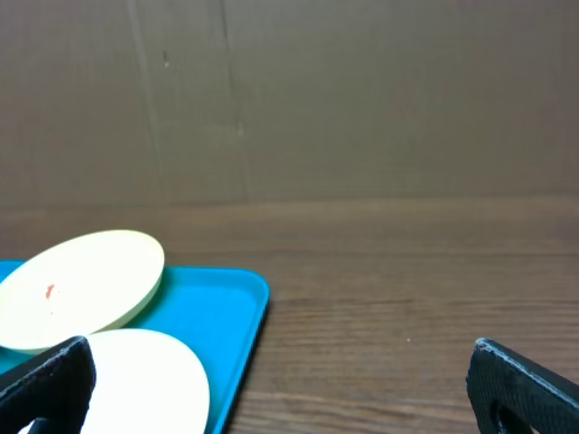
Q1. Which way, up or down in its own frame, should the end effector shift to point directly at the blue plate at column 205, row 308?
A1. down

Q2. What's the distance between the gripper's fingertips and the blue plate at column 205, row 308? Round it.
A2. approximately 32 cm

